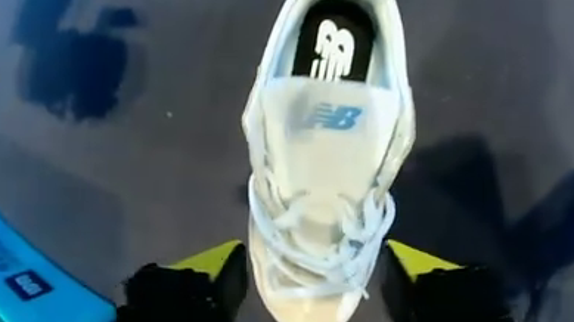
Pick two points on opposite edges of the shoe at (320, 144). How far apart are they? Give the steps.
Real size ≈ 9.3 cm
Edges: (248, 144), (412, 144)
Size in the image = 412 - 248 = 164 px
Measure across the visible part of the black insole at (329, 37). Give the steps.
Real size ≈ 4.8 cm
Edges: (300, 32), (373, 45)
Size in the image = sqrt((373 - 300)^2 + (45 - 32)^2) = 74 px
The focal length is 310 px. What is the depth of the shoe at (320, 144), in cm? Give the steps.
Depth = focal length * real size / size in the image = 310 * 9.3 / 164 = 17.6 cm
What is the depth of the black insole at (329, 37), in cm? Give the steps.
Depth = focal length * real size / size in the image = 310 * 4.8 / 74 = 20.1 cm
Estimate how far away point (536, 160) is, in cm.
24.9
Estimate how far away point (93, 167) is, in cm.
29.4
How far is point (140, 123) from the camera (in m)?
0.29
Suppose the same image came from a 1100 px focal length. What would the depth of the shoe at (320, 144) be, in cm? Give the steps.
Depth = focal length * real size / size in the image = 1100 * 9.3 / 164 = 62.4 cm
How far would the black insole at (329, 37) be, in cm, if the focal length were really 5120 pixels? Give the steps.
Depth = focal length * real size / size in the image = 5120 * 4.8 / 74 = 332.1 cm
